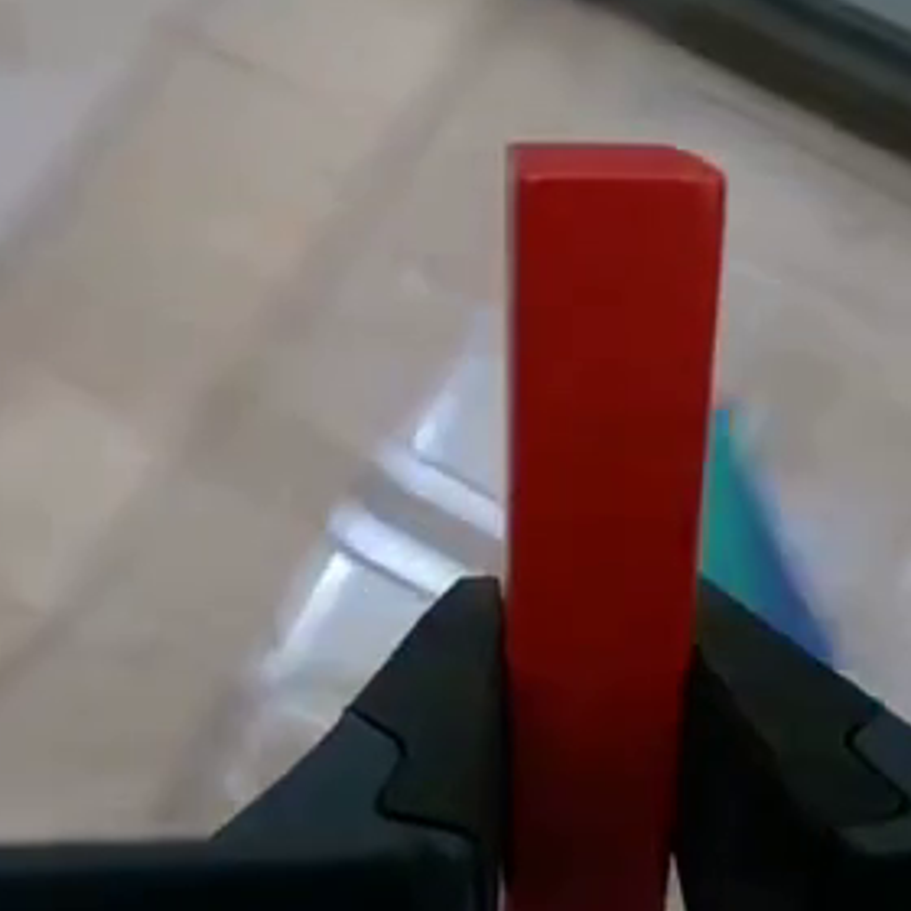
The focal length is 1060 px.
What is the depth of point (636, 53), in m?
0.278
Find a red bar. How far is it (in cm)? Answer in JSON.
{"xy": [606, 457], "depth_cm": 7.6}
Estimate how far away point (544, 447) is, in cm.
7.7
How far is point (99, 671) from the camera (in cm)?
23.8
